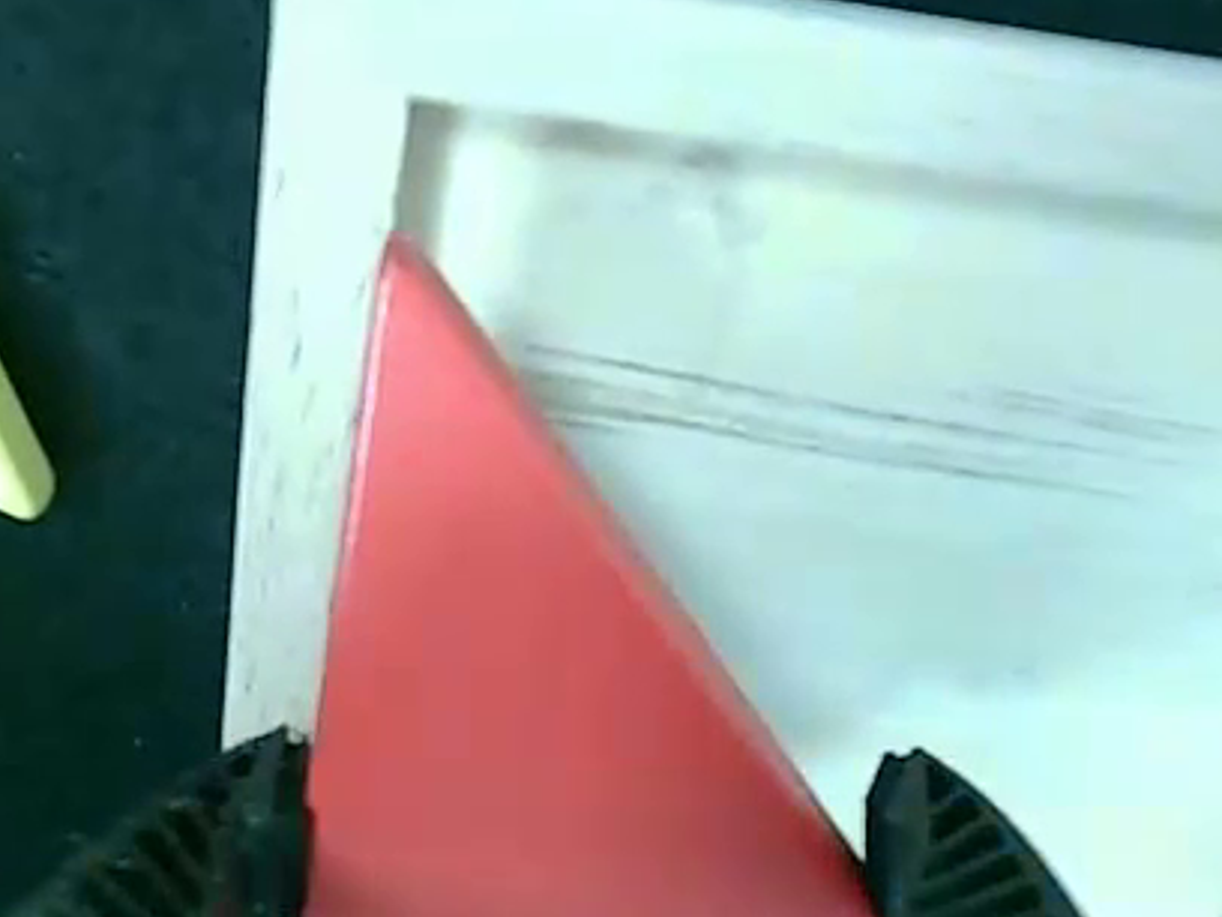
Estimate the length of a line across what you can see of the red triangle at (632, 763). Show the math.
Real size ~ 4.2 cm
Edges: (318, 723), (805, 786)
Apparent size = sqrt((805 - 318)**2 + (786 - 723)**2) = 491 px
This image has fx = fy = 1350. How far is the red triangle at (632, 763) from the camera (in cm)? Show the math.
Distance = focal length * real size / apparent size = 1350 * 4.2 / 491 = 11.5 cm
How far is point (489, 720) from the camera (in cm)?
11.5
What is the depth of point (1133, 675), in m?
0.137
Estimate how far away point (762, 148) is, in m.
0.109
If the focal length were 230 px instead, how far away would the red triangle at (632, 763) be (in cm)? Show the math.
Distance = focal length * real size / apparent size = 230 * 4.2 / 491 = 2.0 cm
